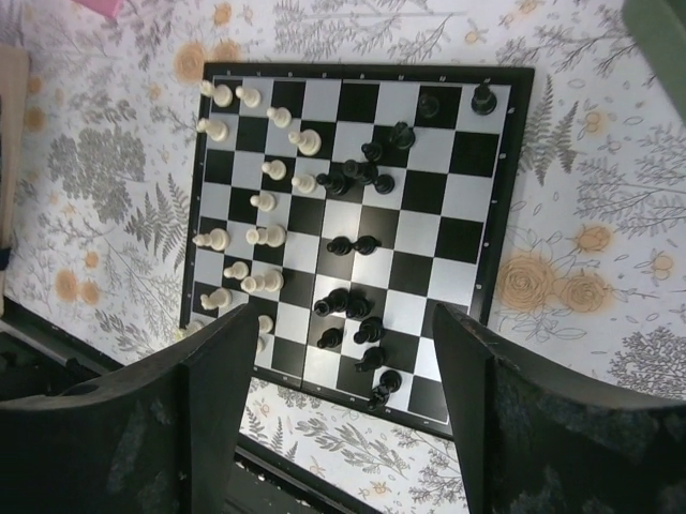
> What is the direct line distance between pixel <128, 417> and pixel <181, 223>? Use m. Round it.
0.39 meters.
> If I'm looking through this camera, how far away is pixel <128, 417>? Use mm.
66 millimeters.
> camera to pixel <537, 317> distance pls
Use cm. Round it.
31 centimeters.
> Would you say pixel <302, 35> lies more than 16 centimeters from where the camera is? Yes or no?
Yes.
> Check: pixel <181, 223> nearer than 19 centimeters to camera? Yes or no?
No.
